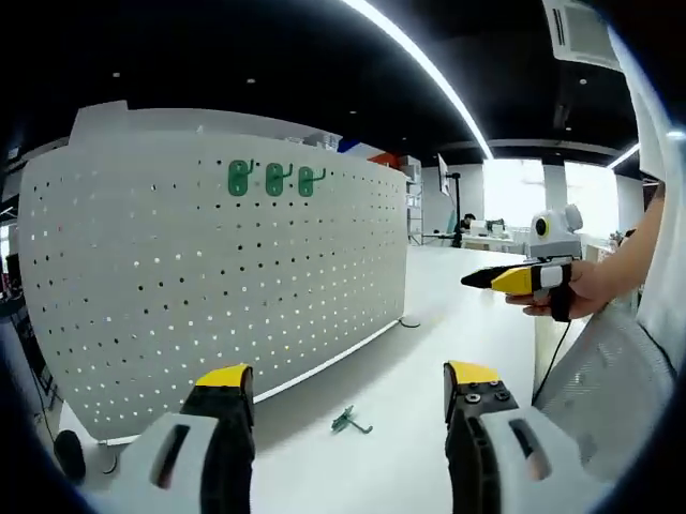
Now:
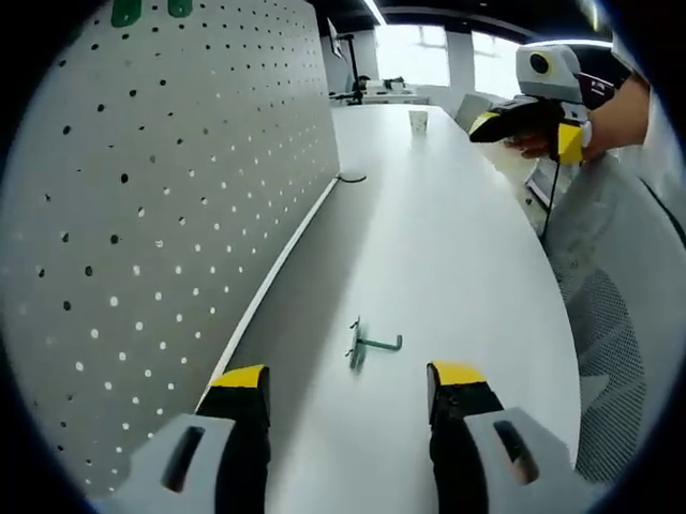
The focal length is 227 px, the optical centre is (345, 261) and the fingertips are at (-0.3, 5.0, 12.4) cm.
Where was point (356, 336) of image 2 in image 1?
[345, 414]
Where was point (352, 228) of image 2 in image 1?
[386, 360]
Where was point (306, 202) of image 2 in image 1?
[361, 334]
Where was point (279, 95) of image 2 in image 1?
[360, 242]
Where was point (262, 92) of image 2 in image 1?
[345, 239]
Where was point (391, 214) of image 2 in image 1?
[419, 358]
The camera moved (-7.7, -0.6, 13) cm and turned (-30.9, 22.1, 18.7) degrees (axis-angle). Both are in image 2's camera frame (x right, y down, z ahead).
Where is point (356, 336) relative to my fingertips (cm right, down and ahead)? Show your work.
Same point in image 1: (345, 414)
Lens distortion: too large to triangulate
Depth ≈ 17.1 cm
Right of the camera ≈ 0.8 cm
Down from the camera ≈ 5.9 cm
From the fingertips = (right, down, depth) - fingertips = (0.8, 5.9, 17.1) - (-0.3, 5.0, 12.4) = (1.1, 0.9, 4.7) cm
Between the fingers? no
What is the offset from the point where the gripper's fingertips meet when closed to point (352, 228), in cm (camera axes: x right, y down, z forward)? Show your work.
Same point in image 1: (386, 360)
Lens distortion: too large to triangulate
Depth ≈ 30.7 cm
Right of the camera ≈ 0.8 cm
Down from the camera ≈ -4.5 cm
From the fingertips = (right, down, depth) - fingertips = (0.8, -4.5, 30.7) - (-0.3, 5.0, 12.4) = (1.1, -9.5, 18.3) cm
Between the fingers? no
